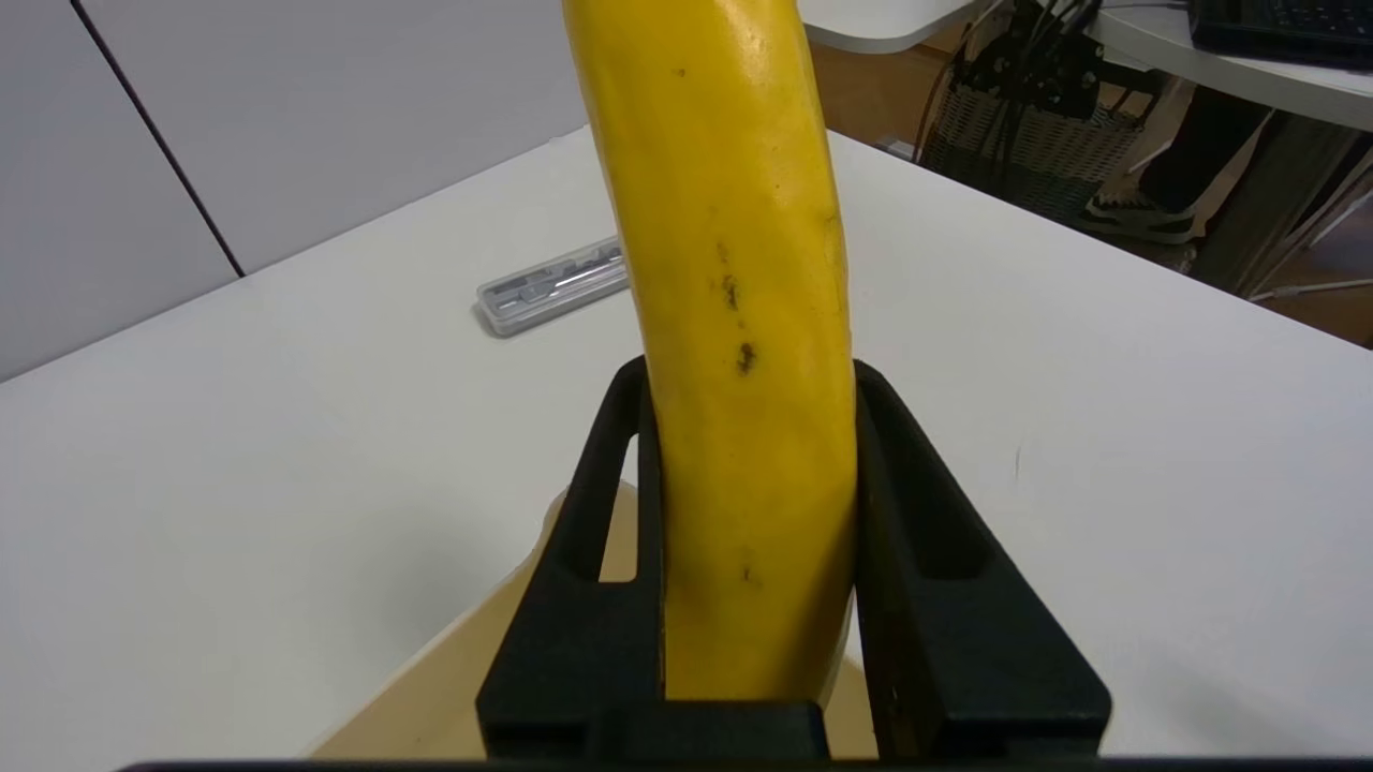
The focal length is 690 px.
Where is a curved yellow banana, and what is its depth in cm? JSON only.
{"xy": [693, 65], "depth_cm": 8.4}
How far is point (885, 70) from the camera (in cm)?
236.2
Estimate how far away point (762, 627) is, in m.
0.10
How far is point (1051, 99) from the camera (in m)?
1.42
